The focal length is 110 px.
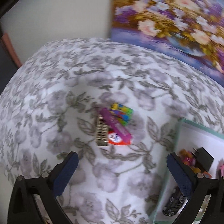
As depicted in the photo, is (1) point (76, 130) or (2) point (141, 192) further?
(1) point (76, 130)

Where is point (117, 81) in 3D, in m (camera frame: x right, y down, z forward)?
(0.012, -0.081, 0.274)

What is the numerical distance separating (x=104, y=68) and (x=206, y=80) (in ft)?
1.27

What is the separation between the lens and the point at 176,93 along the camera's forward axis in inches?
9.86

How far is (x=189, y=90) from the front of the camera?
0.832ft

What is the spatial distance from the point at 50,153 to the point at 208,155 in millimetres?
352

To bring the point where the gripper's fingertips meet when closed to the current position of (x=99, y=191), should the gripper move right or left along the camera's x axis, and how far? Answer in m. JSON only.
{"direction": "left", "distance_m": 0.039}

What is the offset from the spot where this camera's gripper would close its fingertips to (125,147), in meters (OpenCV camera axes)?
(0.014, 0.023, 0.072)

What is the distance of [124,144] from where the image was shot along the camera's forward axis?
19.6 cm

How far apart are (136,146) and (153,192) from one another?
0.349 ft

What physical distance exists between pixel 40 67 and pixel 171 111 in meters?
0.51

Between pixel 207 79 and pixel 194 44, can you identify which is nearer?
pixel 194 44

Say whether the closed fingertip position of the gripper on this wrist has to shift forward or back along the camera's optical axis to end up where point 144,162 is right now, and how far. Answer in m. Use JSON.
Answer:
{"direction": "forward", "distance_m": 0.055}

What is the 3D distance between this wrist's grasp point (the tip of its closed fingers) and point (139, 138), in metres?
0.09

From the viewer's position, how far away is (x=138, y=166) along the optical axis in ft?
0.59

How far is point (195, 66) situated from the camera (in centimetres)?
30.2

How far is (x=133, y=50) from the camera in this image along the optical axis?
0.35m

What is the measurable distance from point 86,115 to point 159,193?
231 mm

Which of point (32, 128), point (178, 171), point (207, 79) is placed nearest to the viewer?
point (178, 171)

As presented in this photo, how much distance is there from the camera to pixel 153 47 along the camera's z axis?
0.34 m

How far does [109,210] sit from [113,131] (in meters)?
0.16

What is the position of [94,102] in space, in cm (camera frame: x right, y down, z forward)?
(-4.2, -2.2, 24.7)

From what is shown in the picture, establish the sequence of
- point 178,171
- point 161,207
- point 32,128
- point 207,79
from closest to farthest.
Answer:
1. point 178,171
2. point 161,207
3. point 32,128
4. point 207,79

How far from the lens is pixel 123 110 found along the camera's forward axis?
0.665ft

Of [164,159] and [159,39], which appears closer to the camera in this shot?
[164,159]

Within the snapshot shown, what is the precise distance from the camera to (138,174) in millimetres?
171

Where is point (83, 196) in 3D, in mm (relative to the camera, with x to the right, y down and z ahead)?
(-62, 163, 155)
